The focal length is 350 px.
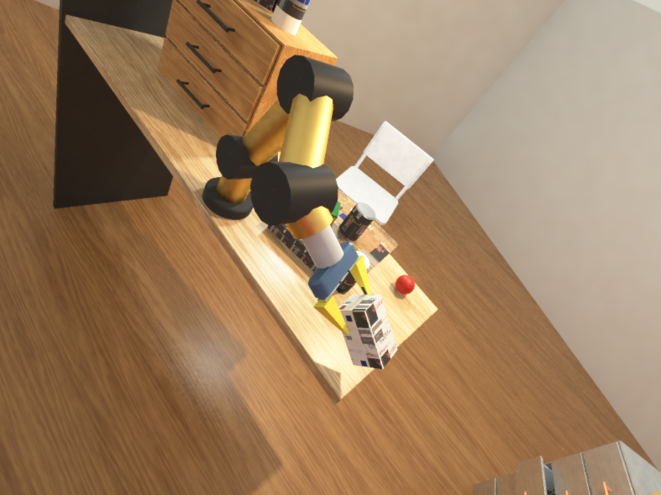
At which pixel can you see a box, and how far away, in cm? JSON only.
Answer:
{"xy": [368, 330], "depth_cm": 66.0}

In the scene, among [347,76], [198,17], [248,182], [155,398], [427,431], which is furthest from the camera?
[427,431]

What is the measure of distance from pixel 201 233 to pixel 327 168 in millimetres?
1599

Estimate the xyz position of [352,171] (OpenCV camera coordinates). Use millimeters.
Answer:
(158, -544, 2486)

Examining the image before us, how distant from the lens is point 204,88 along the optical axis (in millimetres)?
1081

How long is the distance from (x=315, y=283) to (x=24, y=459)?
119.3 centimetres

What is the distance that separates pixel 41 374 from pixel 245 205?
1.02 m

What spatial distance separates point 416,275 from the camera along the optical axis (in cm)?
290.0

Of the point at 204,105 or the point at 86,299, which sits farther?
the point at 86,299

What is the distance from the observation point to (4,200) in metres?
1.56

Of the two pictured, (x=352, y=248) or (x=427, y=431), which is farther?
(x=427, y=431)

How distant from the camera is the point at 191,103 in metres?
1.14

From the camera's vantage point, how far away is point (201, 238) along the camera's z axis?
78.39 inches

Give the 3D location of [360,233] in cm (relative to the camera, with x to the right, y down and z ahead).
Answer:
(9.7, -4.4, 110.3)

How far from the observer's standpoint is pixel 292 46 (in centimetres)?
91.2

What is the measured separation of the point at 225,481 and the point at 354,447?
24.18 inches

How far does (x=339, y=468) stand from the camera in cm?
154.8

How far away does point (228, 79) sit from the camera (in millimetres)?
1014

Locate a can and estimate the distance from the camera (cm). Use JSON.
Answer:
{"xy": [357, 221], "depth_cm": 106.6}
